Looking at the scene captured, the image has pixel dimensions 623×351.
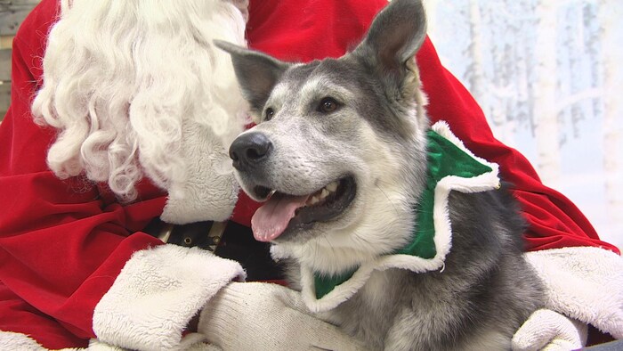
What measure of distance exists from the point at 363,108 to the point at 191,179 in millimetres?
472

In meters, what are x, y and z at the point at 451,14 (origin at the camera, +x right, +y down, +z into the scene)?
(0.69, -0.80, 2.65)

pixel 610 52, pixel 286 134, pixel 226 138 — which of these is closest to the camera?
pixel 286 134

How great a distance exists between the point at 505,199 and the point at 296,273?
0.60 metres

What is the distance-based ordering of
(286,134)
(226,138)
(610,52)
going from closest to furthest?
1. (286,134)
2. (226,138)
3. (610,52)

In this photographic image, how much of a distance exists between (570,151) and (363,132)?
6.20ft

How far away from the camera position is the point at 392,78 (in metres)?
1.26

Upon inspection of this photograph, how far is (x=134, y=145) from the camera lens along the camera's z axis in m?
1.37

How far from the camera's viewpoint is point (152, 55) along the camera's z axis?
1.43m

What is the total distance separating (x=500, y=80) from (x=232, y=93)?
1.72 m

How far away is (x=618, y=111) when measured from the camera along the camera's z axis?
2609 mm

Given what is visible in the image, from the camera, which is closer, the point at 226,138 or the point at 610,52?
the point at 226,138

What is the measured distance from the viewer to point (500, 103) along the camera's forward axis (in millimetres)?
2707

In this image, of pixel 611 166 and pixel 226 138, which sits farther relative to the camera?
pixel 611 166

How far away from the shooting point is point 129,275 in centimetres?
125

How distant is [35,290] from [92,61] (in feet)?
2.01

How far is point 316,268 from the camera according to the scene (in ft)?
4.13

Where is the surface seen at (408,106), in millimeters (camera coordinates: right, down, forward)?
(231, -163, 1267)

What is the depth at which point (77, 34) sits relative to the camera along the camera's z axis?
1428 millimetres

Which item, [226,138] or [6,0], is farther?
[6,0]

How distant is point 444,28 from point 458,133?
1221mm

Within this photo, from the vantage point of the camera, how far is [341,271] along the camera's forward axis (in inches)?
48.3

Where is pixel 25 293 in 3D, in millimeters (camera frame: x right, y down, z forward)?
(-701, 289, 1310)
